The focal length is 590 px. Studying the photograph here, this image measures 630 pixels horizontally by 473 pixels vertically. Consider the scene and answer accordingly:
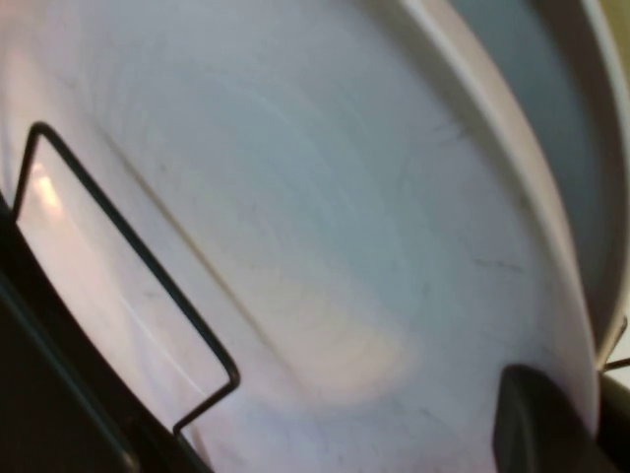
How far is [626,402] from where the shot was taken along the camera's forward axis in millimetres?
97

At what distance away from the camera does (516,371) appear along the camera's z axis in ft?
0.357

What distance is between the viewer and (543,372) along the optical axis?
10.6 cm

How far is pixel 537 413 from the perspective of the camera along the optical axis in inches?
3.68

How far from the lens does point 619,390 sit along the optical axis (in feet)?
0.331

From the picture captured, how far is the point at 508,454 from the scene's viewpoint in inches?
4.17

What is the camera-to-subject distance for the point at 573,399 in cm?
10.1

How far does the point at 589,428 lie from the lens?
0.307 ft

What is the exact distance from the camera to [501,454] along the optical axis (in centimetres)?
11.2
